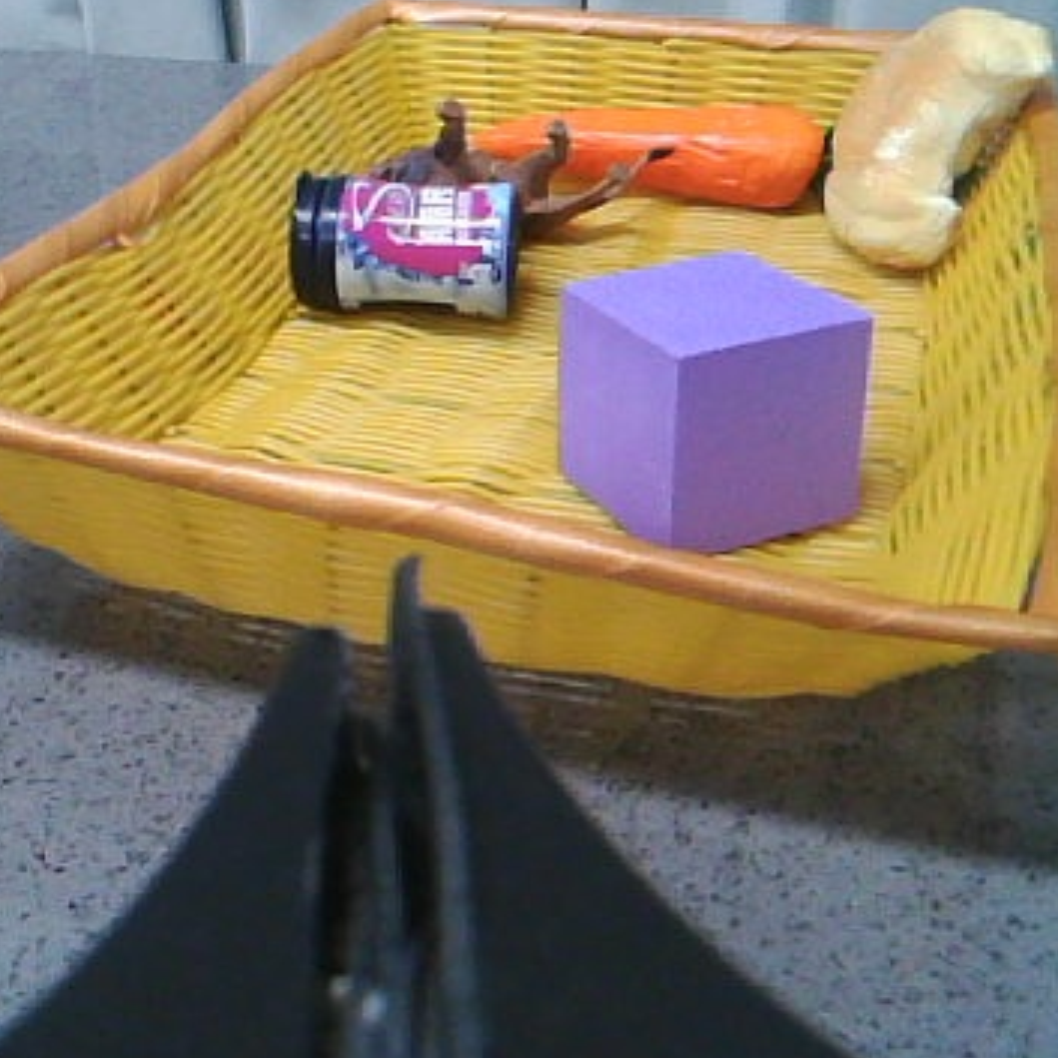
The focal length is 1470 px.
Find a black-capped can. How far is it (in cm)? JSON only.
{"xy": [373, 244], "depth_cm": 50.8}
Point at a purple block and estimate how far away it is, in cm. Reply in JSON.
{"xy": [711, 367], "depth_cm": 36.9}
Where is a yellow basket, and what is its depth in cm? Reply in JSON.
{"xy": [205, 493], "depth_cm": 32.7}
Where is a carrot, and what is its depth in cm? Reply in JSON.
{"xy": [732, 154], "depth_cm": 59.2}
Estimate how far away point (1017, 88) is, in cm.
51.4
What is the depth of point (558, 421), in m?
0.43
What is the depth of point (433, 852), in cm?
8.1
